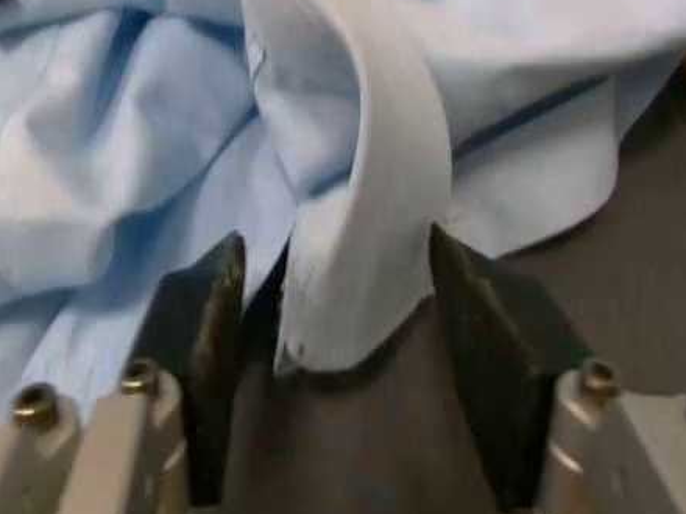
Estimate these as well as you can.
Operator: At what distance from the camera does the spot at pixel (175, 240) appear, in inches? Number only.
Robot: 6.3
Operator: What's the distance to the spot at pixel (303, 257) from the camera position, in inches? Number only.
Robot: 5.6
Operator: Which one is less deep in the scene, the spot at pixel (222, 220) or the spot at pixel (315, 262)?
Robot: spot at pixel (315, 262)
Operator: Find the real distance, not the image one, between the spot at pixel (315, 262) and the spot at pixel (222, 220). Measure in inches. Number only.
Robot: 1.7
